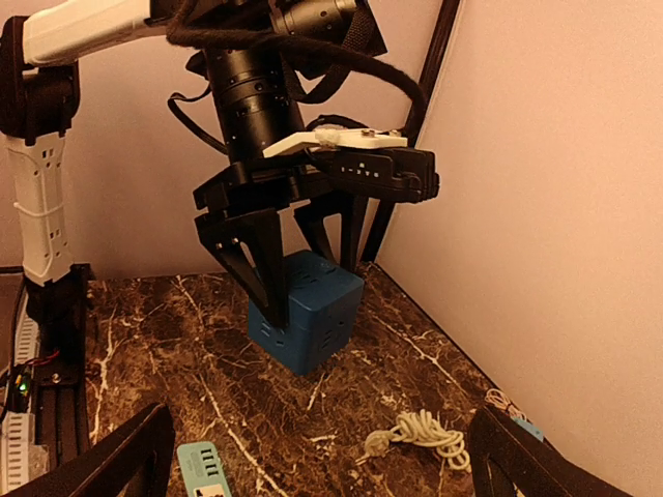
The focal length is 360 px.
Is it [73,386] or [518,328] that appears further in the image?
[518,328]

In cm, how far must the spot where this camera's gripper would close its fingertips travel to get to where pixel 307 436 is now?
42.5

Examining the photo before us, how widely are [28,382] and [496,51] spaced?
1050 millimetres

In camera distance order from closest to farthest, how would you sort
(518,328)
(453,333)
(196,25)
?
1. (196,25)
2. (518,328)
3. (453,333)

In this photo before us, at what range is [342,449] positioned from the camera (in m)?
0.45

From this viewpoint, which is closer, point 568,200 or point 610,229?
point 610,229

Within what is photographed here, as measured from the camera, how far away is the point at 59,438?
0.33 meters

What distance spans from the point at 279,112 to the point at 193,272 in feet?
2.12

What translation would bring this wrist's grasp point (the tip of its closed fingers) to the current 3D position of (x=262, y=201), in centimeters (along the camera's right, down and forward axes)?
(-3.6, -8.1, 11.9)

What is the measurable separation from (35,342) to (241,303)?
0.40 m

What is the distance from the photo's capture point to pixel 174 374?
1.604 feet

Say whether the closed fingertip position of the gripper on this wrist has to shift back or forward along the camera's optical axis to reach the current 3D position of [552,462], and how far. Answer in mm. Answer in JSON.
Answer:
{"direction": "back", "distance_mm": 36}

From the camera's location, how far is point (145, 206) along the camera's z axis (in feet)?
2.12

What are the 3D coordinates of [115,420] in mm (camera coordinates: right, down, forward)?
(-279, 232, 386)

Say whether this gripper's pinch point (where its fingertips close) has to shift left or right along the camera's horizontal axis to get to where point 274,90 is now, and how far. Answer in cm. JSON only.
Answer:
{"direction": "left", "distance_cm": 3.1}

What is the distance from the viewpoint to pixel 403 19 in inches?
26.77

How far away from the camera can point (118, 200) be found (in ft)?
2.01

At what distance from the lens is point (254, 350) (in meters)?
0.58

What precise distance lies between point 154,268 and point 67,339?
0.998 ft

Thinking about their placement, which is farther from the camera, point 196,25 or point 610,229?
point 610,229

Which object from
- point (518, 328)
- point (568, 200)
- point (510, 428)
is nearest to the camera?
point (510, 428)

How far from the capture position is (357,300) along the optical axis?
0.24 metres

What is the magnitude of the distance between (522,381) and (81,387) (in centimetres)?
78.4

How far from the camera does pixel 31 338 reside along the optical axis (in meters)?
0.43

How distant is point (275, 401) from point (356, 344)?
21.5 cm

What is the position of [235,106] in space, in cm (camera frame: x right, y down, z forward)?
(-5.5, -9.1, 20.9)

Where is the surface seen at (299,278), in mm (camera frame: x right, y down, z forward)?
(-14, 18, 230)
